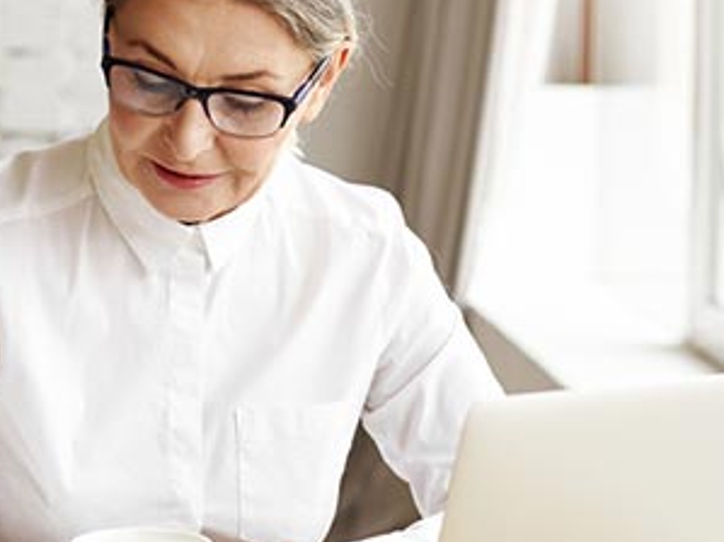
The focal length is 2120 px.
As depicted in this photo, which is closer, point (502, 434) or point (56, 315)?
point (502, 434)

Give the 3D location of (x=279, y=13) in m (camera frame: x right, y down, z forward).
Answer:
(-0.06, -0.19, 1.54)

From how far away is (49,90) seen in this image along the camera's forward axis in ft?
13.7

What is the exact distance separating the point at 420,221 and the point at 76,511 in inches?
85.6

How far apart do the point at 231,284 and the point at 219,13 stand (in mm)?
289

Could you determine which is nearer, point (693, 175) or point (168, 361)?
point (168, 361)

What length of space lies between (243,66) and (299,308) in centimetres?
29

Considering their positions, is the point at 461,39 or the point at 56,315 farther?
the point at 461,39

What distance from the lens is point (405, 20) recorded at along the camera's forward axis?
423 centimetres

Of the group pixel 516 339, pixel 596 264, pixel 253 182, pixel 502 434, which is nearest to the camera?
pixel 502 434

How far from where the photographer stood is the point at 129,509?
170 cm

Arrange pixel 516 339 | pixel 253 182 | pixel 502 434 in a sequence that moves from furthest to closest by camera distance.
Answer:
pixel 516 339
pixel 253 182
pixel 502 434

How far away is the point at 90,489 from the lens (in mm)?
1681

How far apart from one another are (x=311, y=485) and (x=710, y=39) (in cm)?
169

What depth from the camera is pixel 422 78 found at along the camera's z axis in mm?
3957

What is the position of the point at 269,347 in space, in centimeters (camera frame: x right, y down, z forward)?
(-8, 6, 175)

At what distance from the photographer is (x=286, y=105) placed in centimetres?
154

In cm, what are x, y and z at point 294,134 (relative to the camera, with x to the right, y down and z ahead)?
(-5, -10, 161)

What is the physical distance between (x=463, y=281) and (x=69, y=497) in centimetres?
193

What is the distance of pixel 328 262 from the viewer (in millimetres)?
1769

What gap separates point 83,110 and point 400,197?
26.6 inches

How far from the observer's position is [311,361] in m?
1.75

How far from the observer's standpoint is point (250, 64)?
153cm
